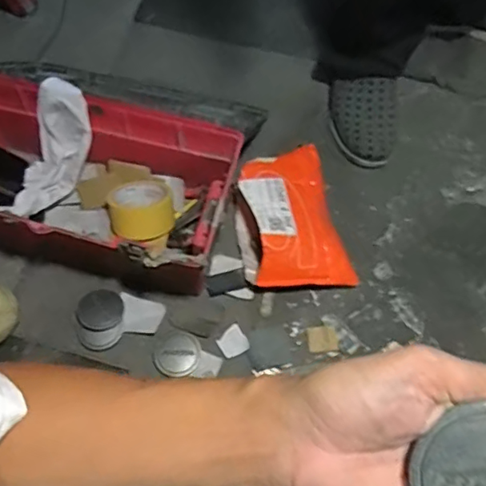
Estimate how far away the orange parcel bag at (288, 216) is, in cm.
84.3
